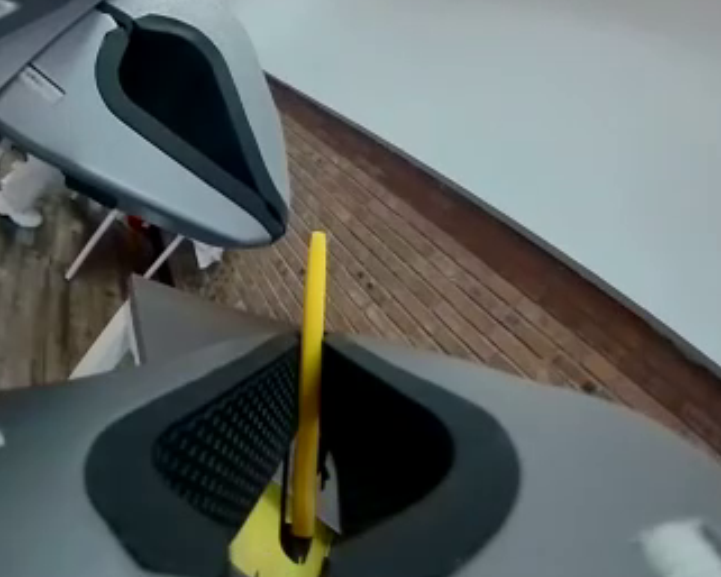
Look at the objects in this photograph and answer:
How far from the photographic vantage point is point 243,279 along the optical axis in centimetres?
166.3

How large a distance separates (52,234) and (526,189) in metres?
2.132

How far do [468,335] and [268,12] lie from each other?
9.839ft

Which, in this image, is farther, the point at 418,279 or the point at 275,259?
the point at 275,259

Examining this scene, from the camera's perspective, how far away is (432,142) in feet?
3.858

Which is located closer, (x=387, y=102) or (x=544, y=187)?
(x=544, y=187)

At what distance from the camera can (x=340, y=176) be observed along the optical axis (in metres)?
1.535

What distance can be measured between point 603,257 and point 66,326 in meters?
1.895

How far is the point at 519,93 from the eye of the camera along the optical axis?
1029 mm

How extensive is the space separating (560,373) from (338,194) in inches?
43.44

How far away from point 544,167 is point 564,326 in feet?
1.563

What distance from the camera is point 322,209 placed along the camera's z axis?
1.535 metres

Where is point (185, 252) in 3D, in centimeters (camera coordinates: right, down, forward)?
(-107.7, -17.5, 196.0)

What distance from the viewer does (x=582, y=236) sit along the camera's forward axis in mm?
877

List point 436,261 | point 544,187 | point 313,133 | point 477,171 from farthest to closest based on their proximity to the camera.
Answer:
point 313,133, point 436,261, point 477,171, point 544,187

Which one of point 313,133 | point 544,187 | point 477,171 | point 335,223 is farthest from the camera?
point 313,133

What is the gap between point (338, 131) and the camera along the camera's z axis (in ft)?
5.274

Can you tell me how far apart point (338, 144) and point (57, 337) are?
1536mm

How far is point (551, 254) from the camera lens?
3.375 feet

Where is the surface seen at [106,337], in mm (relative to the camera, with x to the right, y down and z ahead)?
(-540, 143, 655)

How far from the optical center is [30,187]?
1108mm

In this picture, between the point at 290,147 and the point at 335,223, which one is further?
the point at 290,147

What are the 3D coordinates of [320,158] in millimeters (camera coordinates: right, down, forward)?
(-201, -651, 1628)
